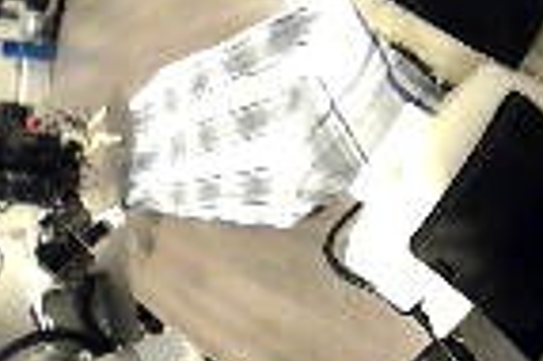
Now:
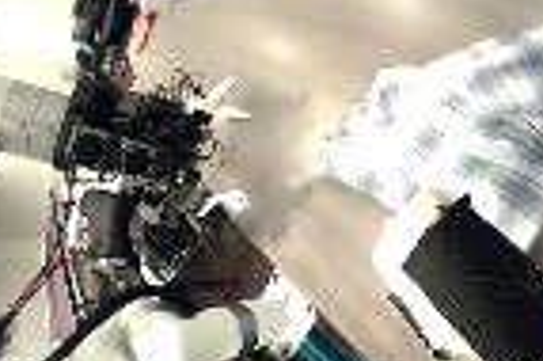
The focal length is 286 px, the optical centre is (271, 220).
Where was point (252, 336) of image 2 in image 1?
out of view
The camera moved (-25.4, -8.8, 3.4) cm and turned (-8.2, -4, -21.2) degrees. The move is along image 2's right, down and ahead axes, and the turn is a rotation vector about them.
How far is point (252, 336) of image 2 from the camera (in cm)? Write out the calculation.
In image 1: out of view, so can't triangulate
Depth by eye ≈ 48.4 cm
